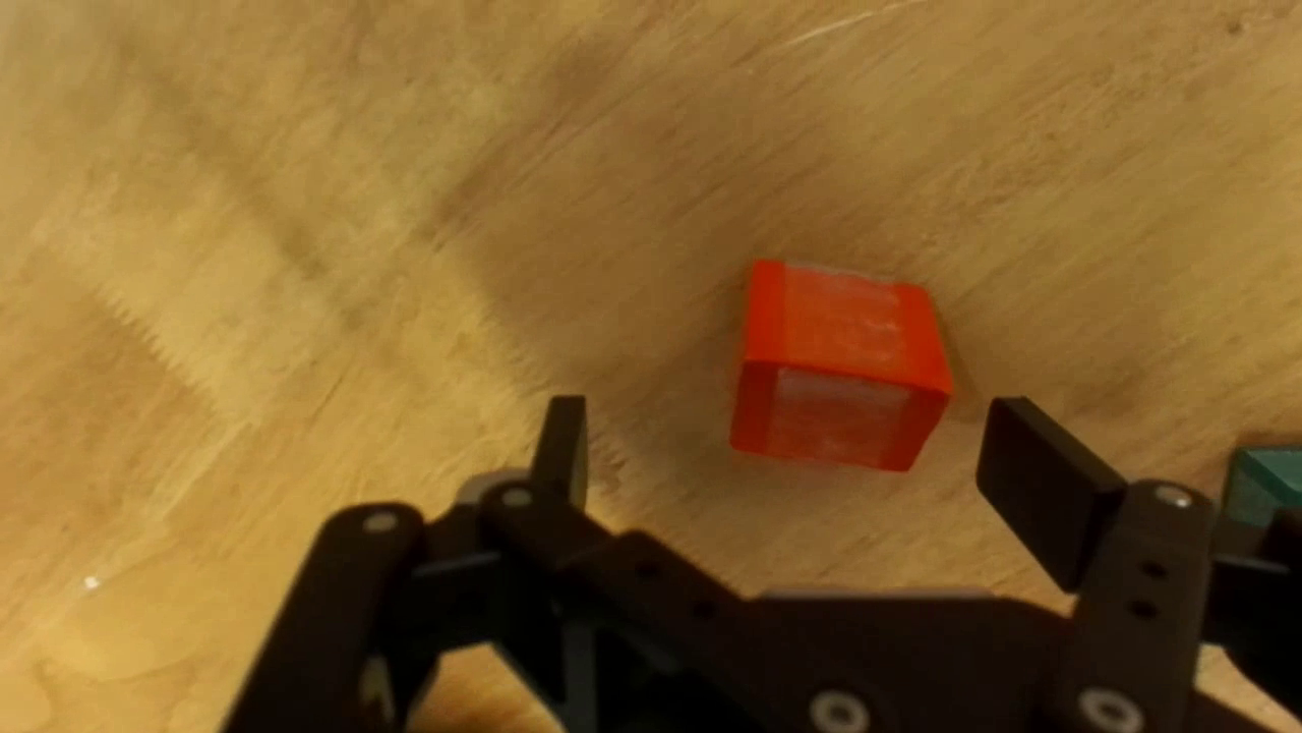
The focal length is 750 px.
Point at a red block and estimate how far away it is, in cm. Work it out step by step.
Position in the image: (843, 355)
Endpoints: (742, 355), (951, 380)
Apparent size = √((951 - 742)² + (380 - 355)²) = 210 px
Physical size ≈ 4.0 cm
Depth = focal length · physical size / apparent size = 750 · 4.0 / 210 = 14.3 cm
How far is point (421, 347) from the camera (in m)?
0.195
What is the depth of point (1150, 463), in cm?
17.8
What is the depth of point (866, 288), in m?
0.166
